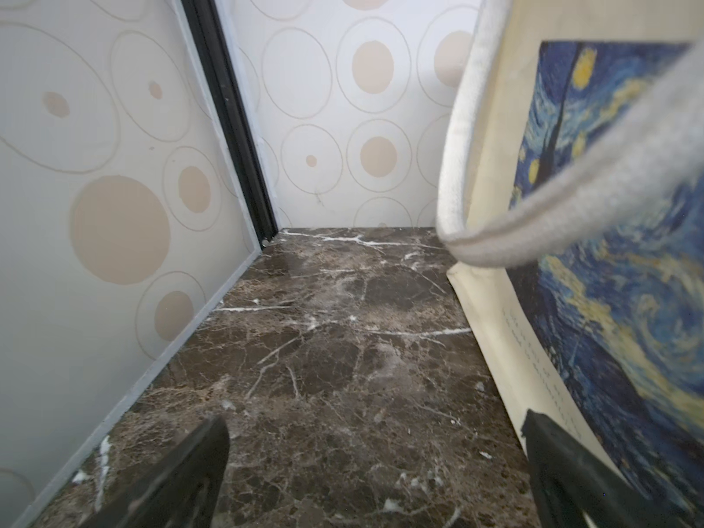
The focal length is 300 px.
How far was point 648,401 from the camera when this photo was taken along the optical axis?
9.6 cm

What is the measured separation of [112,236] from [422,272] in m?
0.333

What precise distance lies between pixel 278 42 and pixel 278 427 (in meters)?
0.444

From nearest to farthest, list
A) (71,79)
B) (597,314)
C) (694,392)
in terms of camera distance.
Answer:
(694,392) < (597,314) < (71,79)

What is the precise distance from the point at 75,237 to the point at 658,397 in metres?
0.405

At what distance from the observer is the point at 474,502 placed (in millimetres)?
171

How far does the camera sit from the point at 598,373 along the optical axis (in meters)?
0.121

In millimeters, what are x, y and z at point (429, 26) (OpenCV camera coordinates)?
(99, -281, 366)

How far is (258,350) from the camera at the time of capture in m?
0.294

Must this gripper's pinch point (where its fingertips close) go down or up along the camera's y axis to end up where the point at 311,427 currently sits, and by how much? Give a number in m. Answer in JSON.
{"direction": "down", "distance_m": 0.064}

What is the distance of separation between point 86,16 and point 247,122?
19.6 centimetres

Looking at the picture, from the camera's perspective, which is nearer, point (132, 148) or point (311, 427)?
point (311, 427)

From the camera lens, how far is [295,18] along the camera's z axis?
0.396 metres

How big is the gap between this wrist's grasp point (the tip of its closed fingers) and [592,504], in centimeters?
5.7

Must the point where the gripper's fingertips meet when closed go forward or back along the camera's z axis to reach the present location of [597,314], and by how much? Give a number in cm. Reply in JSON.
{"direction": "forward", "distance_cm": 2.3}

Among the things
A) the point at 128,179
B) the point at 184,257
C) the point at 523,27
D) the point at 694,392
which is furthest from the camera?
the point at 184,257

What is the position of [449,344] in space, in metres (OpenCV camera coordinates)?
(0.092, 0.070, 0.268)

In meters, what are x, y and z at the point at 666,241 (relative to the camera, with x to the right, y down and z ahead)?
(0.098, -0.006, 0.084)

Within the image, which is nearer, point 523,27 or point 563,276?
point 563,276

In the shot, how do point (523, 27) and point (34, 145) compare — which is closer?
point (523, 27)

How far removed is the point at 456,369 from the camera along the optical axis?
245 millimetres

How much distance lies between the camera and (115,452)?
0.767 feet

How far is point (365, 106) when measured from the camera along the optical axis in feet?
1.411

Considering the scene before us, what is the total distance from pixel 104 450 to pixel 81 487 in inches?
0.91

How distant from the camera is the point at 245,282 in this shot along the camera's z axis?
15.45 inches

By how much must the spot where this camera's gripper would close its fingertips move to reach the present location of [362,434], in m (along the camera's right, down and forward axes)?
(0.000, 0.066, 0.119)

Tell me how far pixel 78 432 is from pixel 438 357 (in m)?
0.331
